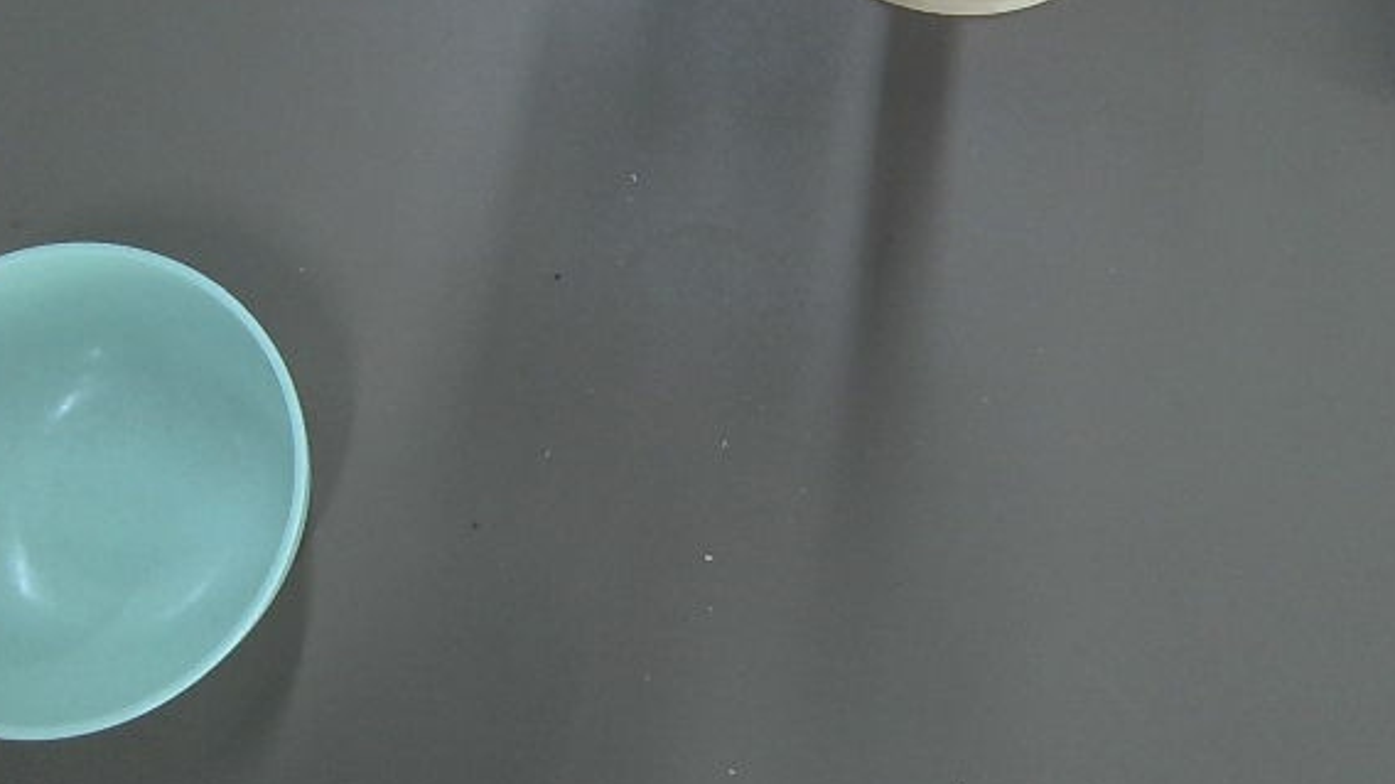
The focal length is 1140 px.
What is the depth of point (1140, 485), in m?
0.37
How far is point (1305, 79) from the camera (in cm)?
40.4
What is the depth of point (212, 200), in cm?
38.9
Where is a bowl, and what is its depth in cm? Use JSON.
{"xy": [79, 470], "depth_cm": 35.9}
